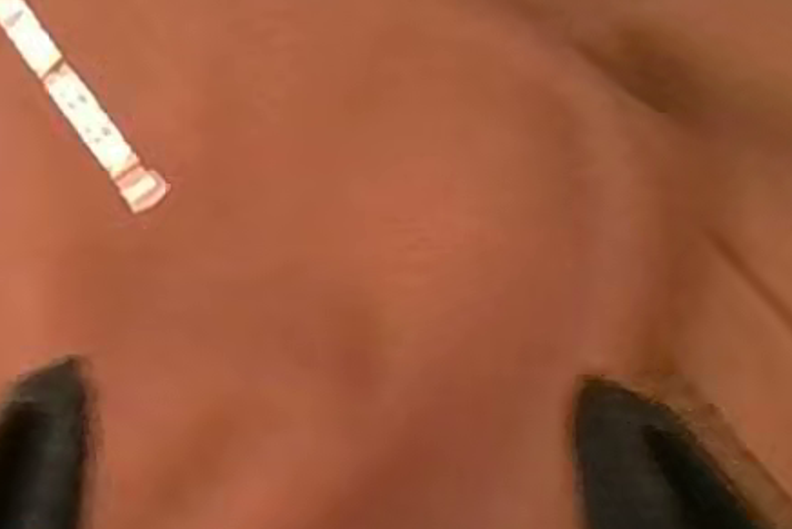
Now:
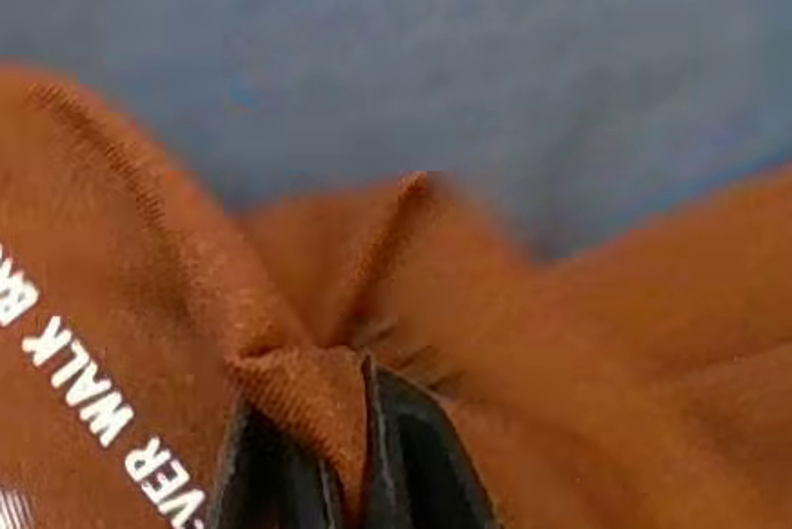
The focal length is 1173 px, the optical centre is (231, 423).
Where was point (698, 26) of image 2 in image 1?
out of view
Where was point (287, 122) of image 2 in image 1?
out of view
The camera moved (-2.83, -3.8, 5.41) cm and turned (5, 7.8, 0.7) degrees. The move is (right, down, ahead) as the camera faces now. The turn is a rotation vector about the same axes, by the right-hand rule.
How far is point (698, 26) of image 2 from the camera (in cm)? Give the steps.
Match in image 1: out of view, so can't triangulate
Depth ≈ 13.9 cm
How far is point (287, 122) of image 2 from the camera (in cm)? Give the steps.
Match in image 1: out of view, so can't triangulate
Depth ≈ 14.1 cm
